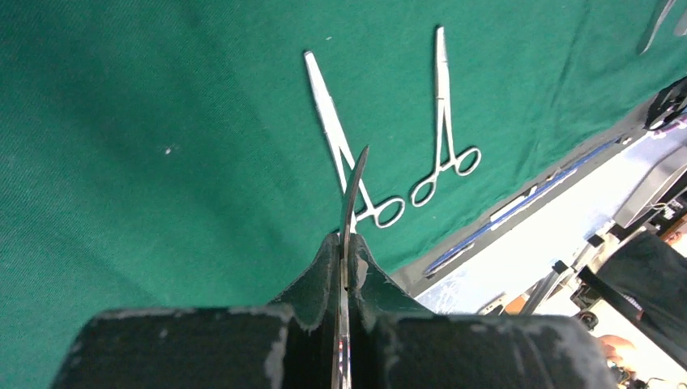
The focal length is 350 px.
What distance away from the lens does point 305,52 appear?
145 mm

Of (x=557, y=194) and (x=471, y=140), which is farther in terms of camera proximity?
(x=557, y=194)

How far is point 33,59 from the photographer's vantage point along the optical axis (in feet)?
0.34

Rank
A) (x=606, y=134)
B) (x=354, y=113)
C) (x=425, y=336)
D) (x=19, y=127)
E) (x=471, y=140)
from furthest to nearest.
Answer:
(x=606, y=134)
(x=471, y=140)
(x=354, y=113)
(x=19, y=127)
(x=425, y=336)

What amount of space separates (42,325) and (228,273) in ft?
0.29

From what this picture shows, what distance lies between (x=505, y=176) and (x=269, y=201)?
0.782ft

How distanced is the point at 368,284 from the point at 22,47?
0.387 feet

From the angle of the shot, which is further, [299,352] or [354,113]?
[354,113]

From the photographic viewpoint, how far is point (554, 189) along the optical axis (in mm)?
436

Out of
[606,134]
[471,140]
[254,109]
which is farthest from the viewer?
[606,134]

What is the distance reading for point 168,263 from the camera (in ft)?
0.60

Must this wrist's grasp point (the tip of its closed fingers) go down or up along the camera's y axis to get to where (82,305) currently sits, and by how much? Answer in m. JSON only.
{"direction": "down", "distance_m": 0.036}

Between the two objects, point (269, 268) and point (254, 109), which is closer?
point (254, 109)

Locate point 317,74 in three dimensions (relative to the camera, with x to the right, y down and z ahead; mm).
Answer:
(-14, -53, 153)

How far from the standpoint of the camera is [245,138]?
15.8 centimetres

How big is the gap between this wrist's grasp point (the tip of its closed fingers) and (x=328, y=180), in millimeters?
64

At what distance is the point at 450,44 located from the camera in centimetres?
18.5

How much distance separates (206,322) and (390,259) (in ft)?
0.97

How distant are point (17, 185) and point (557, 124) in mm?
368

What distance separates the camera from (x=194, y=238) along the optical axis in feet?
0.59

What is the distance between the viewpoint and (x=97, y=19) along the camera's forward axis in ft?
0.34

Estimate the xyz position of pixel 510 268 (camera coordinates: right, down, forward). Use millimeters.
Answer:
(275, 124, 592)

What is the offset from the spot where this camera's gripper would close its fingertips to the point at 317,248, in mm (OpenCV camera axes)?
(-20, 18, 98)

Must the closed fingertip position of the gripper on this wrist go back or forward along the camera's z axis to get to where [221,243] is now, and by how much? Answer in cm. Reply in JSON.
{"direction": "forward", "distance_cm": 4.5}

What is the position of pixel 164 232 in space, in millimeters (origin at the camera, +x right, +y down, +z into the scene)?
(-89, 18, 168)

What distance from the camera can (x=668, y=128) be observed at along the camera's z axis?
1.715 feet

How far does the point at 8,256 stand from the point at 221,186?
0.276 ft
